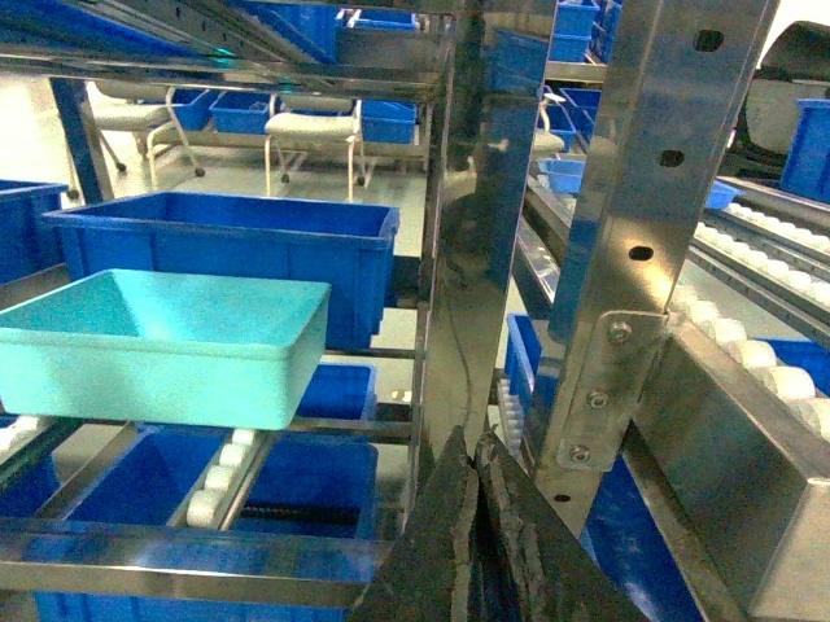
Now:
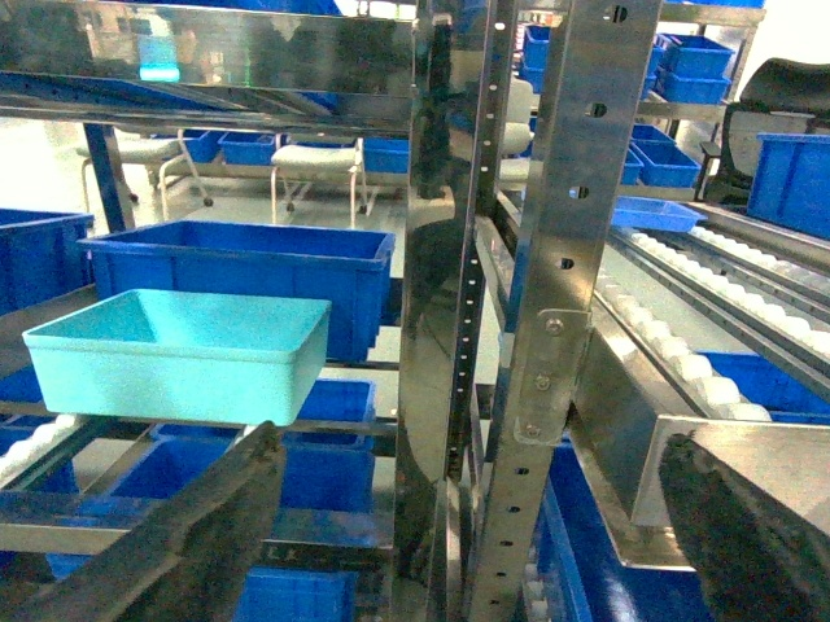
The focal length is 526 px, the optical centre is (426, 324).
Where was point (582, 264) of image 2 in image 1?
[664, 255]
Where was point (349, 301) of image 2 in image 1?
[350, 283]
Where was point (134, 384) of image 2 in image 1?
[105, 382]
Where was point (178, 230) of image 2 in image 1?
[159, 202]
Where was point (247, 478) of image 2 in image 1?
on the gripper
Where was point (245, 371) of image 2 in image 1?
[233, 368]
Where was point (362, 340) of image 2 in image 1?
[365, 326]
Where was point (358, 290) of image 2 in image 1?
[360, 272]
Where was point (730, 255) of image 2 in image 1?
[774, 235]
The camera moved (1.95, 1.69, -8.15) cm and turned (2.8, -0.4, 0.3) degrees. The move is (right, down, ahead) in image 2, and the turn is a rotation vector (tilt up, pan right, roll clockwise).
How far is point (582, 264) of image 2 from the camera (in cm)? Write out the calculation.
In image 1: (664, 255)
Lens distortion: small
With the camera's turn undone = (664, 255) rotated by (-2.8, 0.4, -0.3) degrees = (667, 280)
Shift in x = 667 - 582 = 85 px
Pixels from centre = 667 - 426 = 241 px
Depth = (focal length * move right - pixels from centre * move ahead) / shift = (526 * 1.95 - 241 * (-8.15)) / 85 = (1025.7 - (-1964.15)) / 85 = 2989.85 / 85 = 35.2 cm
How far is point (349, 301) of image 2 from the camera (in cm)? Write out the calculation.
In image 1: (350, 283)
Lens distortion: small
With the camera's turn undone = (350, 283) rotated by (-2.8, 0.4, -0.3) degrees = (354, 309)
Shift in y = 309 - 301 = 8 px, too small to triangulate
Estimated depth ~ 85.0 cm
